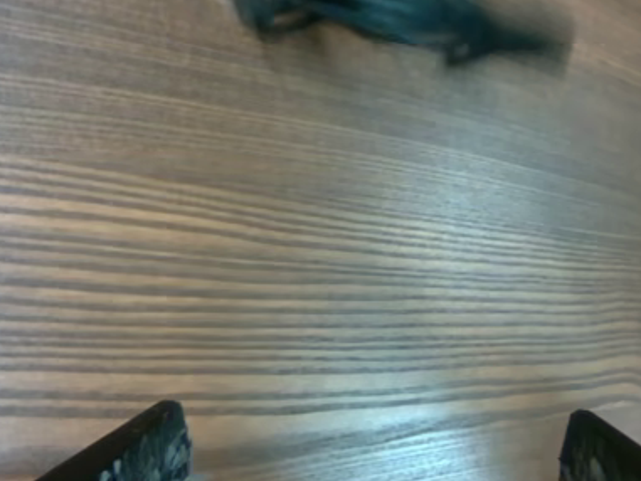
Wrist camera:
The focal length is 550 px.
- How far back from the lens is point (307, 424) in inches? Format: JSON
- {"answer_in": 12.5}
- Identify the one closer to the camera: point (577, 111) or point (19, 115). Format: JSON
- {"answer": "point (19, 115)"}
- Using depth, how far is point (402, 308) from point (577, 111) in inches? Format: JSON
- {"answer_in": 7.7}
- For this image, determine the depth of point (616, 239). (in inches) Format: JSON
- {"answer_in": 16.3}
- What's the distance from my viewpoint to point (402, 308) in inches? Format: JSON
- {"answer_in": 13.1}
